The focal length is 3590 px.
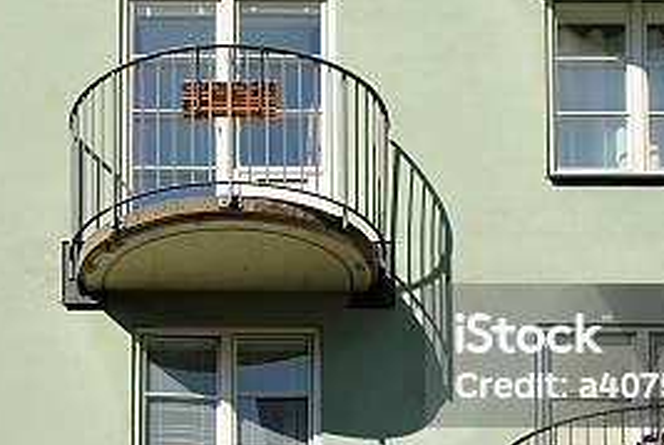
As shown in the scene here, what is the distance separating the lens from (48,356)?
27.2 m

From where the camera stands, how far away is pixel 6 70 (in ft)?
91.7

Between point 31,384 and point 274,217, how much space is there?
2.40 m

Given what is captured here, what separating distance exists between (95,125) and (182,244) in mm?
1510

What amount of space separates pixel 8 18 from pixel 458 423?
188 inches

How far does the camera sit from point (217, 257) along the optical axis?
27.0 m

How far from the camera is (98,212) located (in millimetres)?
27325

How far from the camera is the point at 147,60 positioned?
27.5 m

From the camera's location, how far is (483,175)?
91.3 ft

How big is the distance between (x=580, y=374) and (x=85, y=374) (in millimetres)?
3771

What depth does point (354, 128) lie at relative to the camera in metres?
27.7

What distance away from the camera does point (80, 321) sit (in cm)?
2733

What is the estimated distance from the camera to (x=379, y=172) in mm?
27691

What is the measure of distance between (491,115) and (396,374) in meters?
2.23

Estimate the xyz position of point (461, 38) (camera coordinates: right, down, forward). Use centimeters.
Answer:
(101, -144, 2814)

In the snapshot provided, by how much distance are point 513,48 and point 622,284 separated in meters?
2.09

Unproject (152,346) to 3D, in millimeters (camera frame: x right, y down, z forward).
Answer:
(-1368, 950, 27419)

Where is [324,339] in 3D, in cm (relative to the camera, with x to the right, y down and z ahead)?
(-6, 89, 2742)
